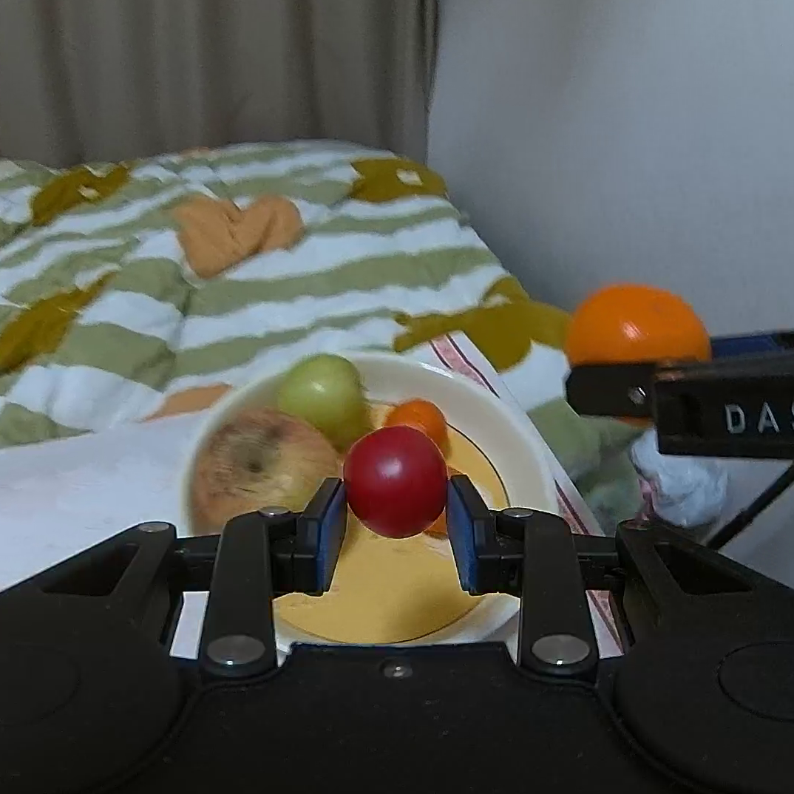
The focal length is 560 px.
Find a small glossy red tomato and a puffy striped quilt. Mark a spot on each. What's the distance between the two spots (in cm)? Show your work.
Small glossy red tomato: pixel (396, 472), depth ≈ 14.4 cm
Puffy striped quilt: pixel (35, 306), depth ≈ 66.8 cm
Gap in the image plane ≈ 53.5 cm
Depth gap = 66.8 - 14.4 = 52.4 cm
Total distance = √(gap in the image plane² + depth gap²) = √(53.5² + 52.4²) = 74.9 cm
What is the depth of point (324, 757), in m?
0.045
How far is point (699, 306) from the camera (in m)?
0.692
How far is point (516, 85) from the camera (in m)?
0.938
